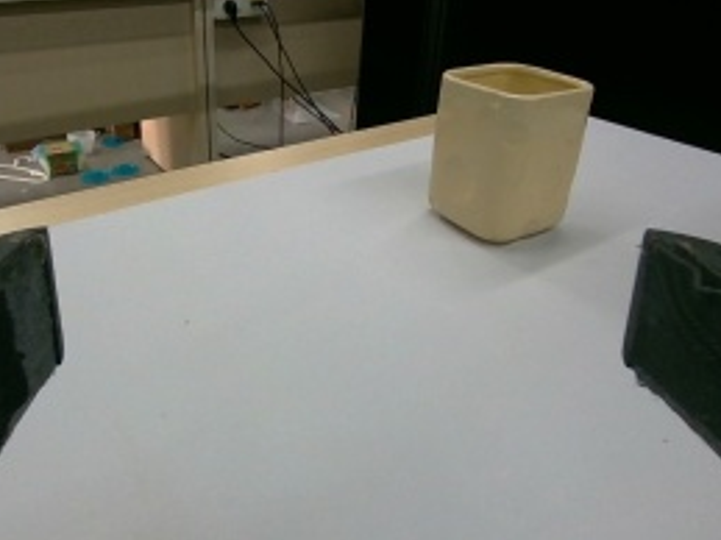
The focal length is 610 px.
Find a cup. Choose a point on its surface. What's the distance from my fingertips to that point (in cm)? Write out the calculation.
Where the fingertips would meet: pixel (346, 248), depth ≈ 11.4 cm
Cup: pixel (513, 107), depth ≈ 38.3 cm
Forward = object depth - fingertip depth = 38.3 - 11.4 = 26.9 cm
Right of the fingertips ≈ 12.9 cm
Down from the fingertips ≈ -7.2 cm
Total distance = sqrt(forward^2 + right^2 + down^2) = sqrt(26.9^2 + 12.9^2 + (-7.2)^2) = 30.7 cm
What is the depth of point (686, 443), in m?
0.27
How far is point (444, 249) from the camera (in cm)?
42.6
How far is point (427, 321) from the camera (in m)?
0.35
